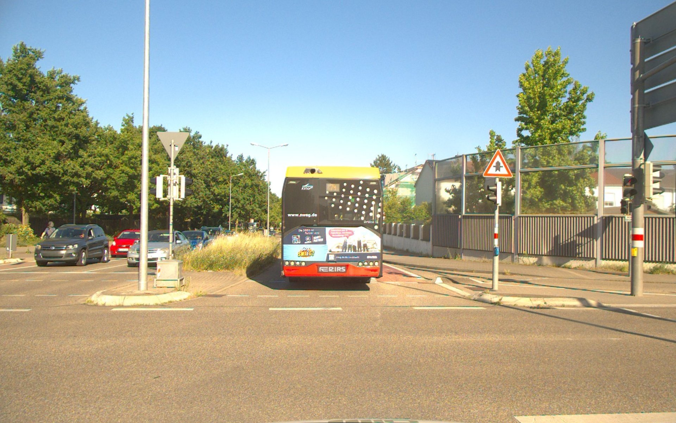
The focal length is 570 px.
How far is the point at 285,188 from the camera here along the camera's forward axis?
543 inches

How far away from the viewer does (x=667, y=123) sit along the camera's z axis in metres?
13.9

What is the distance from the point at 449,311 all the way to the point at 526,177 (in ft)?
65.8

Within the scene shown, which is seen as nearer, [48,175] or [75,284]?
[75,284]

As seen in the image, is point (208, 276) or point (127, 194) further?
point (127, 194)

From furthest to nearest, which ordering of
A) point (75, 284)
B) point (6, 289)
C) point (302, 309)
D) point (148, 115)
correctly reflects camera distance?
point (75, 284) → point (6, 289) → point (148, 115) → point (302, 309)

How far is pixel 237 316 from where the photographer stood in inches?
411

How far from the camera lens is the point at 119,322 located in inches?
385

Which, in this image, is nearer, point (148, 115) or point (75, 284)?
point (148, 115)

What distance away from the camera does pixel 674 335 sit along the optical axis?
28.5ft

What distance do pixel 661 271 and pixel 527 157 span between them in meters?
8.96

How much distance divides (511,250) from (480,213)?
2953mm

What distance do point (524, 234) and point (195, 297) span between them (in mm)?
18477

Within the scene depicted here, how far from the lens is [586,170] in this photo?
2697 cm

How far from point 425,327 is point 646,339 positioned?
3198 mm

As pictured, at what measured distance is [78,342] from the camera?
7.94m

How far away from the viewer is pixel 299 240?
44.9ft

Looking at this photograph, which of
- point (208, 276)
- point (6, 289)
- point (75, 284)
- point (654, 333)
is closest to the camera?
point (654, 333)

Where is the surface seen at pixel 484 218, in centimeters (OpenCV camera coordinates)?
(721, 53, 2908)

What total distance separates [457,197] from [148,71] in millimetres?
22233

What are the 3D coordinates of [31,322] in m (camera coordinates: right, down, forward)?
(-5.42, 1.90, 9.89)

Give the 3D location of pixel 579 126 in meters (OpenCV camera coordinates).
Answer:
(12.21, -4.04, 29.41)

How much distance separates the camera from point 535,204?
28.6 m
